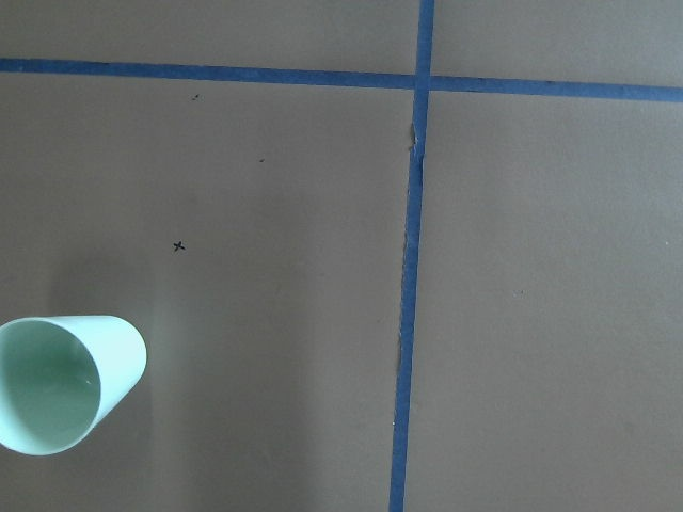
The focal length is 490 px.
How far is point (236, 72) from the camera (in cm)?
34.6
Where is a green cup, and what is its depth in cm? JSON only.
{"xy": [67, 367], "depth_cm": 34.4}
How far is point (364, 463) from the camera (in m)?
0.35
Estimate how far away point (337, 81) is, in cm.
34.4
